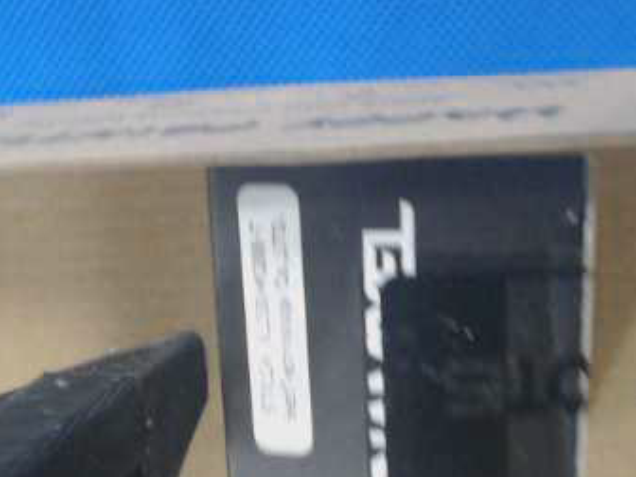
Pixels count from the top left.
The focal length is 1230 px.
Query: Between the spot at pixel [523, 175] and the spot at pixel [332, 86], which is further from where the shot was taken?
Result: The spot at pixel [332, 86].
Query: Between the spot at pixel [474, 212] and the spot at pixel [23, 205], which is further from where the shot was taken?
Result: The spot at pixel [23, 205].
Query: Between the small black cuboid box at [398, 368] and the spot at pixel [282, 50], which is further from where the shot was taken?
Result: The spot at pixel [282, 50].
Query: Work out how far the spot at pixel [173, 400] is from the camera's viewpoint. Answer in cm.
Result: Around 14.3 cm.
